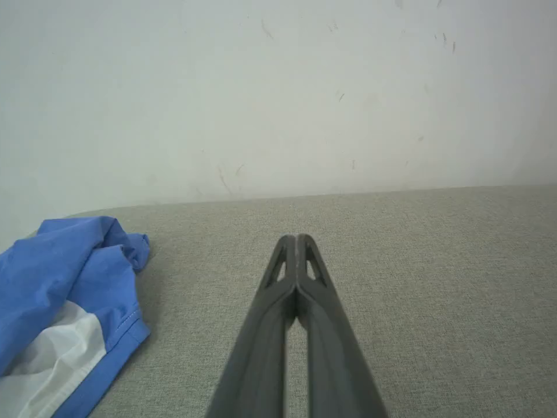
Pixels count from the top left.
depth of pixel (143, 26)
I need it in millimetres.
441 millimetres
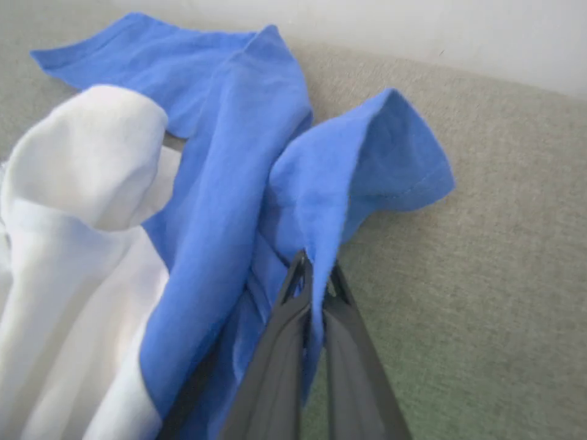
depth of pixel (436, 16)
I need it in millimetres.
266 millimetres
